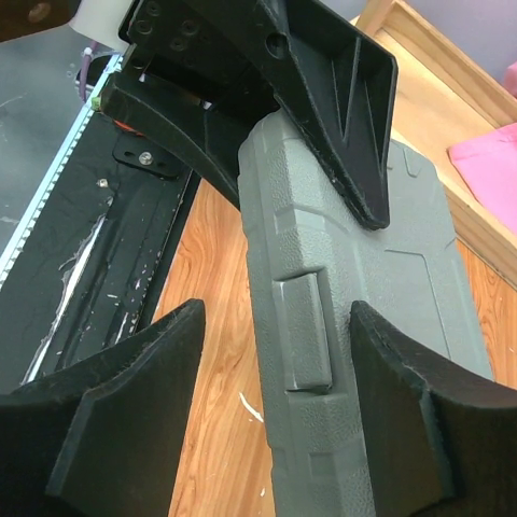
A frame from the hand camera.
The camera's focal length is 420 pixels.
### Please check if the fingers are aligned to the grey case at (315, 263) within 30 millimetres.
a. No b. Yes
b

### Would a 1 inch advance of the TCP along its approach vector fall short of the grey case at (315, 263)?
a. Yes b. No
b

